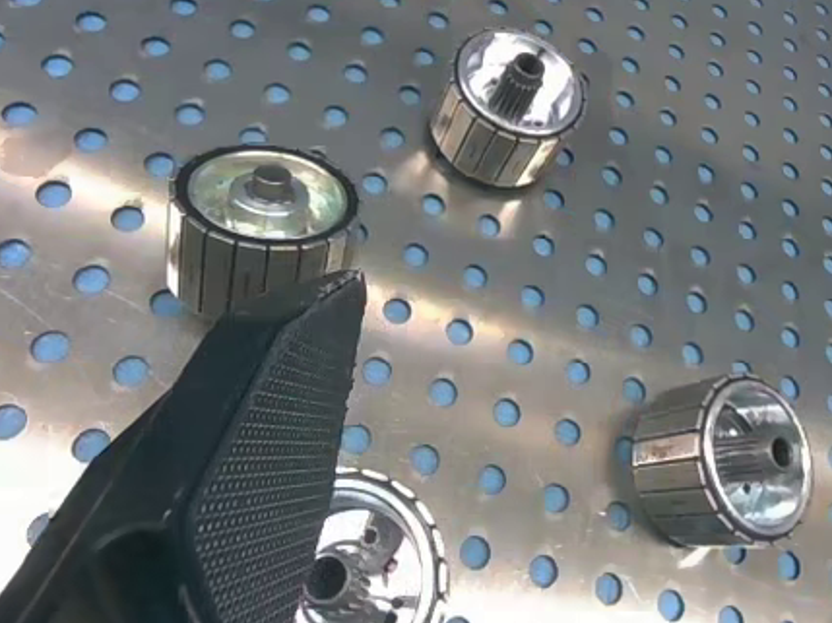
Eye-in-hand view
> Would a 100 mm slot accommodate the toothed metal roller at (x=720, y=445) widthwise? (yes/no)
Yes.
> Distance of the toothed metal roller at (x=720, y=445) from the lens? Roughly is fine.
Roughly 192 mm.
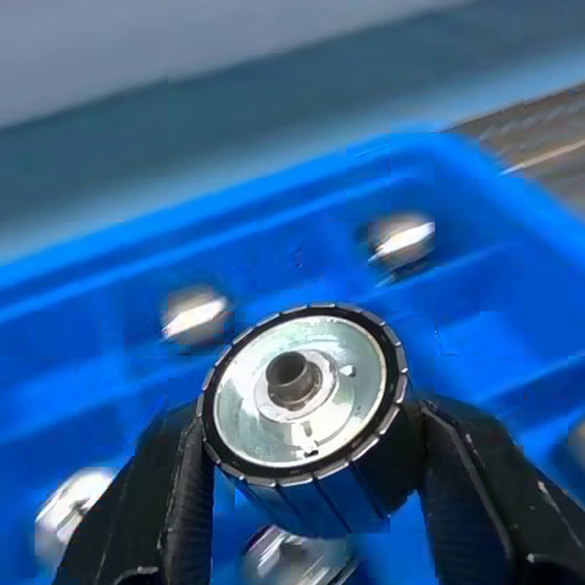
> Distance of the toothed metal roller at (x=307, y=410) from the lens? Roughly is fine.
Roughly 93 mm.
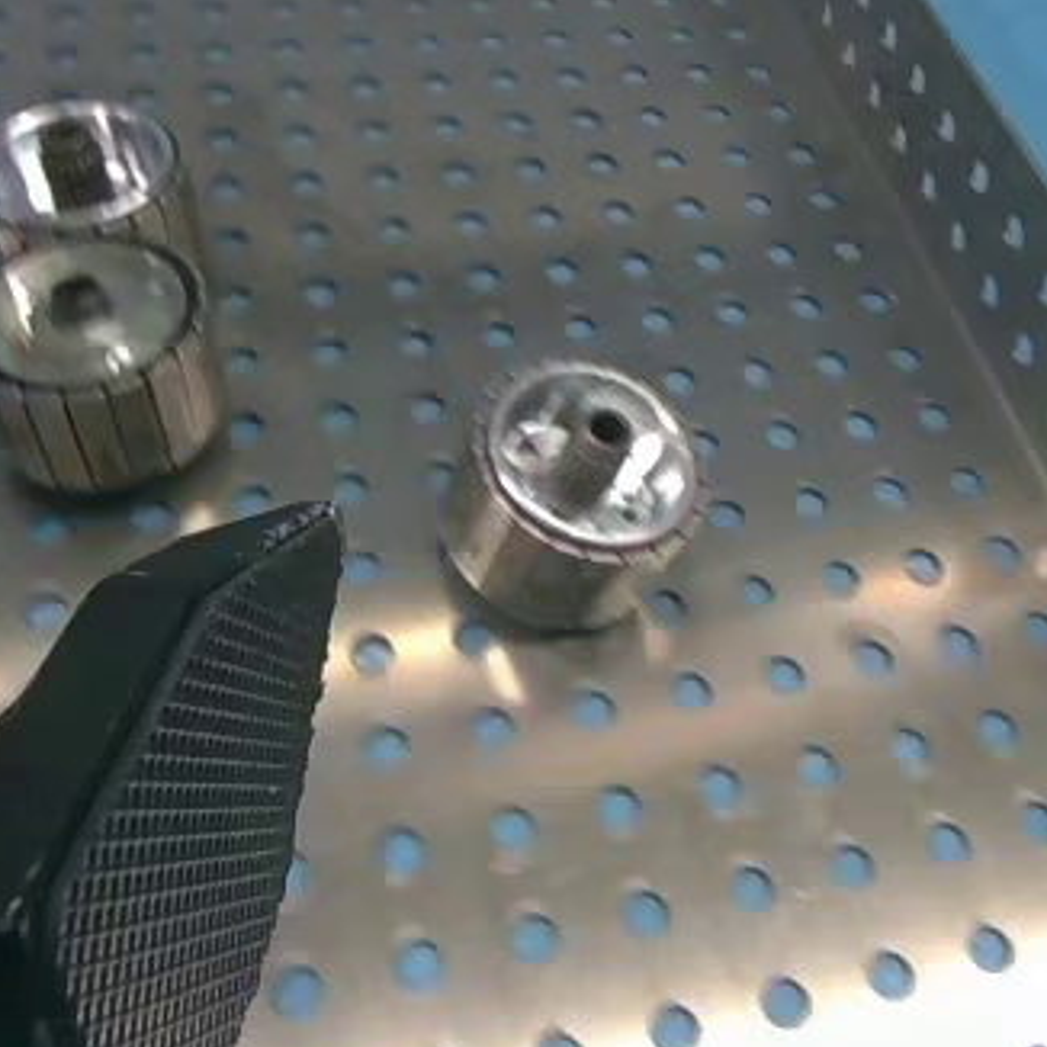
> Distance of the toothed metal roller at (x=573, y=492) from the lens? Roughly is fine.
Roughly 223 mm.
